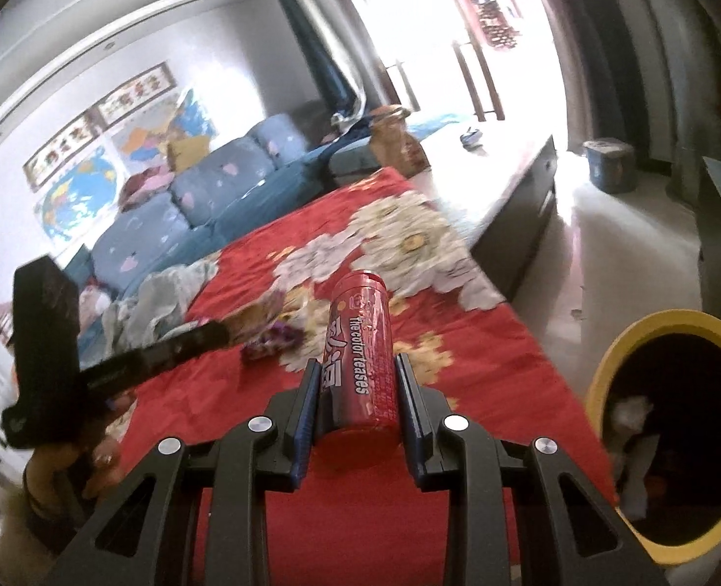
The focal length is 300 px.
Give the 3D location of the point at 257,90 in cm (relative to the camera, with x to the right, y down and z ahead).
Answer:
(-111.0, -222.0, 262.0)

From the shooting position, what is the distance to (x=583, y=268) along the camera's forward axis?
94.6 cm

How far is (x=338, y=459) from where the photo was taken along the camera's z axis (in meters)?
0.090

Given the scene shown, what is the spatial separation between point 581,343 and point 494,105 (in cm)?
204.4

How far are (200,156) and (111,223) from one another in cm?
107.3

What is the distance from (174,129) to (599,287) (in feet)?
11.133

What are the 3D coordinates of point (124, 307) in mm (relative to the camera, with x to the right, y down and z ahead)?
(-507, 30, 505)

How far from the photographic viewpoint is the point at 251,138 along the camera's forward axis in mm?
2564

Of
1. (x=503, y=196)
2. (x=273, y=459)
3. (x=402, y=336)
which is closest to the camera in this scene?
(x=273, y=459)

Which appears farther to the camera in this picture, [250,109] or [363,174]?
[250,109]

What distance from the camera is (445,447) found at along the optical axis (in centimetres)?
7.3

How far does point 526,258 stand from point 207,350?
1121 mm

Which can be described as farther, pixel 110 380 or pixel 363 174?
pixel 363 174

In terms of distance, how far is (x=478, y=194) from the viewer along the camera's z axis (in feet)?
2.536

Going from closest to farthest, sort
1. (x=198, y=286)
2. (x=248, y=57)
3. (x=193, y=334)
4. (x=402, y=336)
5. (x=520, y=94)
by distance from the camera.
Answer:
(x=193, y=334)
(x=402, y=336)
(x=198, y=286)
(x=520, y=94)
(x=248, y=57)

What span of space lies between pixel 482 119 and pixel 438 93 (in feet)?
1.602

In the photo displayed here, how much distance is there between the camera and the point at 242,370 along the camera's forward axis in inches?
13.36

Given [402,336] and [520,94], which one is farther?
[520,94]

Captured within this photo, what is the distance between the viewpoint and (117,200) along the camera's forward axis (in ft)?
6.644

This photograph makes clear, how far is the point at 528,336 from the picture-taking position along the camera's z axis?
0.731 ft

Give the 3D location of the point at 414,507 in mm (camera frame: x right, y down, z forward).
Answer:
(36, 139, 157)

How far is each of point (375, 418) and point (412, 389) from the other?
16 mm

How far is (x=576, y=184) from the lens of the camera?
1.355 metres
